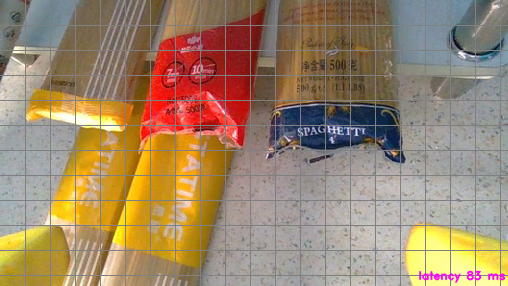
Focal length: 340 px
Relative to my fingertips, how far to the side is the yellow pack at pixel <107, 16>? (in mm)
106 left
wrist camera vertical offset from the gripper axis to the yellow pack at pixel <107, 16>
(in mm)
20 up
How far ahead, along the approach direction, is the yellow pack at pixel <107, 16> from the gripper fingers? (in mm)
225
